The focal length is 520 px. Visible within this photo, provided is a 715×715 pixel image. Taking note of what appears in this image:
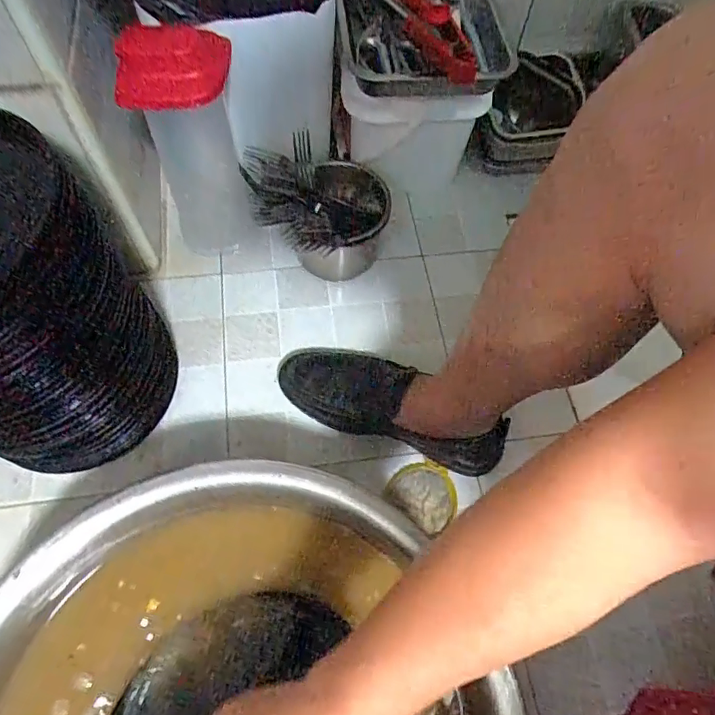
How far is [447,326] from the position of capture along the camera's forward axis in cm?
77.0

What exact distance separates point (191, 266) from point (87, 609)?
18.21 inches

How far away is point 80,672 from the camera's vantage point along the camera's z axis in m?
0.45

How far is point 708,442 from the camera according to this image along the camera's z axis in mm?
229

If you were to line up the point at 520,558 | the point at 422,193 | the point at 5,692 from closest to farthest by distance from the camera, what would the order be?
the point at 520,558 → the point at 5,692 → the point at 422,193

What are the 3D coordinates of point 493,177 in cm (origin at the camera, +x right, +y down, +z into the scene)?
(23.2, -30.7, 88.8)

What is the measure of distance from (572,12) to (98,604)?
0.80 metres

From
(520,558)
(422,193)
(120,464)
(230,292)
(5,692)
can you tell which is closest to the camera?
(520,558)

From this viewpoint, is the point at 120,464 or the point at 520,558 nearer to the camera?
the point at 520,558

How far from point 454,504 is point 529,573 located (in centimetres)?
36.1

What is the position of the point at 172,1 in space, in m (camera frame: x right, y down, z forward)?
(-0.189, -0.365, 0.533)

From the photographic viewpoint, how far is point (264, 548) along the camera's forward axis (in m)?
0.50

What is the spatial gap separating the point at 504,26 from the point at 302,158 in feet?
1.09

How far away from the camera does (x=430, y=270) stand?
2.641ft

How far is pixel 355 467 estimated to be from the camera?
649 mm

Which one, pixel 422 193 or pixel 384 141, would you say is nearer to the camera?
pixel 384 141

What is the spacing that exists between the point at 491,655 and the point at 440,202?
2.596ft

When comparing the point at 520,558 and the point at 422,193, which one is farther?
the point at 422,193

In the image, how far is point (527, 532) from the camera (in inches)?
10.75

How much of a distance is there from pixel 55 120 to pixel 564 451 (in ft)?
1.77

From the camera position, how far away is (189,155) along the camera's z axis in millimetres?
623

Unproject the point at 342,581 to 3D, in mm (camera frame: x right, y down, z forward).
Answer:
(-14, 213, 495)

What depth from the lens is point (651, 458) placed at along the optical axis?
9.65 inches
